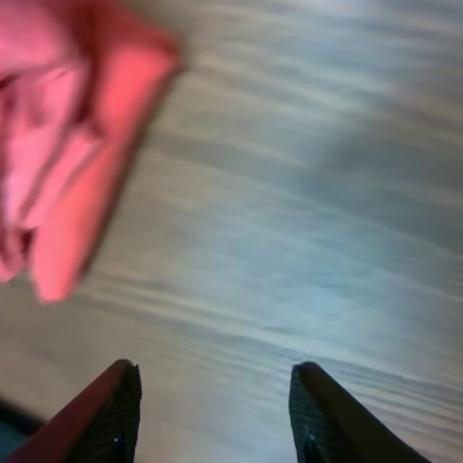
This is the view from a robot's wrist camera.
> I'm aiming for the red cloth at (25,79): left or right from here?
Left
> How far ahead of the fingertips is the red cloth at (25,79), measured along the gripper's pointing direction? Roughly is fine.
11 cm
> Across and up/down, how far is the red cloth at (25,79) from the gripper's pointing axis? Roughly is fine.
8 cm to the left, 6 cm up
